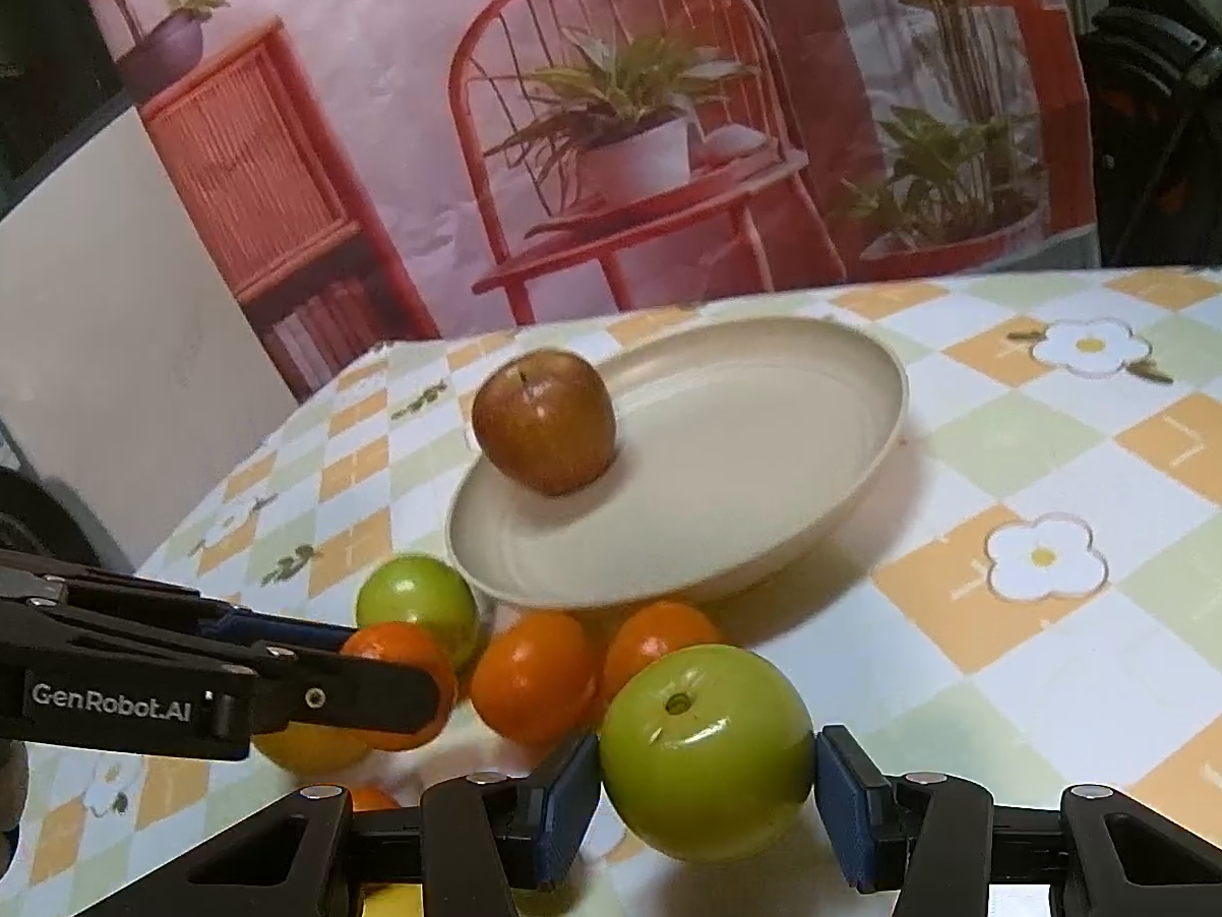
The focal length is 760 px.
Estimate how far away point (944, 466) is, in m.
0.276
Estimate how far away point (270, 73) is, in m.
0.629
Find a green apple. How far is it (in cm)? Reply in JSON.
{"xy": [708, 751], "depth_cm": 13.0}
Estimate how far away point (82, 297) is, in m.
0.898
